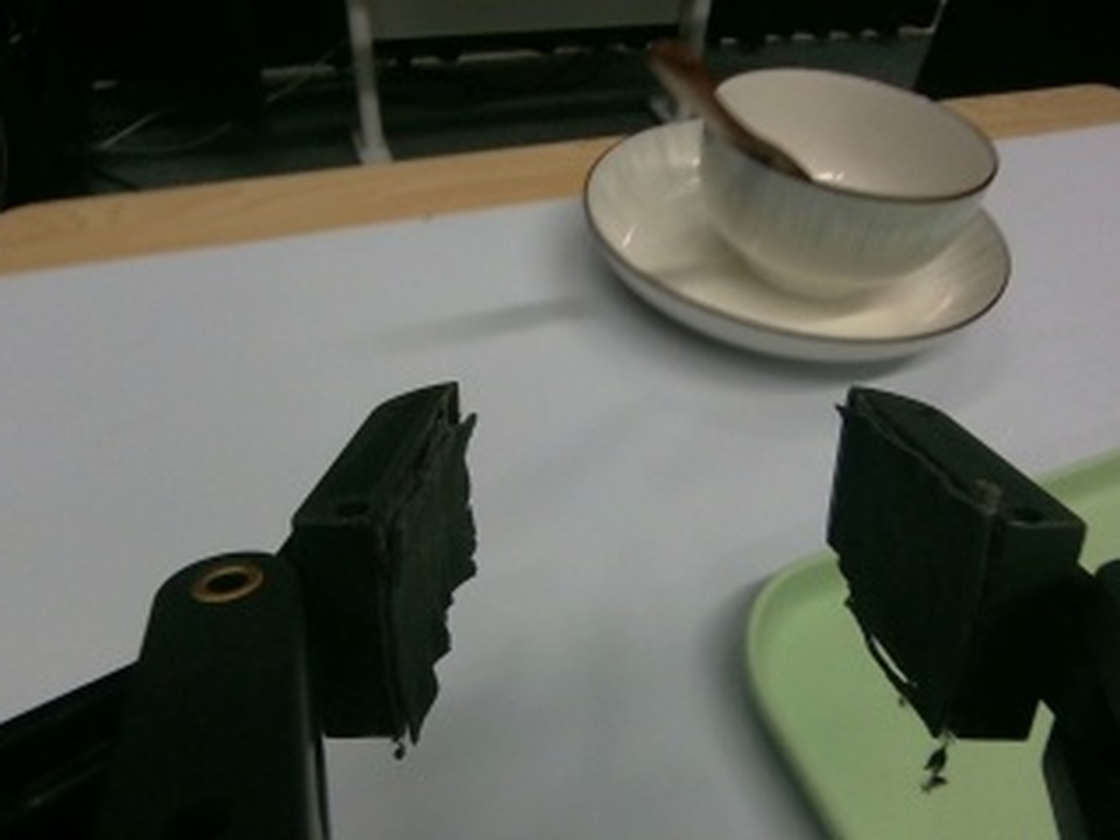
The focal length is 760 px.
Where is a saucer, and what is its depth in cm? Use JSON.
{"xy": [666, 253], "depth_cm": 33.9}
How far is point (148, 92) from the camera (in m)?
1.785
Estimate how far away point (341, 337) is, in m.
0.297
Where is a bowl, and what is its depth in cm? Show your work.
Location: (831, 236)
Endpoints: (703, 149), (965, 224)
Apparent span = sqrt((965 - 703)**2 + (224 - 149)**2) = 273 px
Real span ~ 9.9 cm
Depth = focal length * real span / apparent span = 760 * 9.9 / 273 = 27.6 cm
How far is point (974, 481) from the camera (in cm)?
7.9
